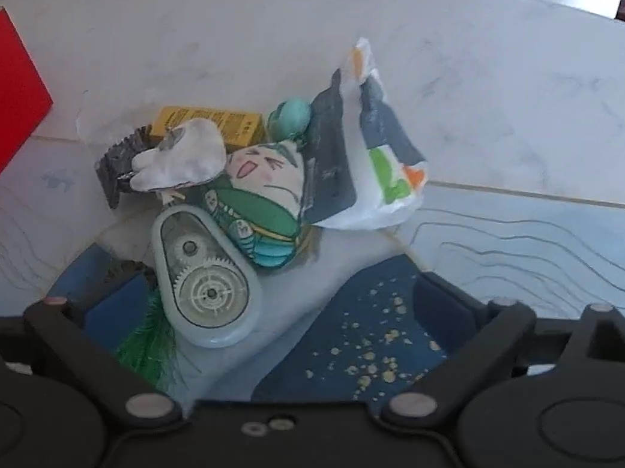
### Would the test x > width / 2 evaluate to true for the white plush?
no

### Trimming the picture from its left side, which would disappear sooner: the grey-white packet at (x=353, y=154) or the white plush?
the white plush

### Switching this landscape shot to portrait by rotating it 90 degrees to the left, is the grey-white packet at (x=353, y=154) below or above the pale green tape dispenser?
above

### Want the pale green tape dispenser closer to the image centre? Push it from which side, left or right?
left

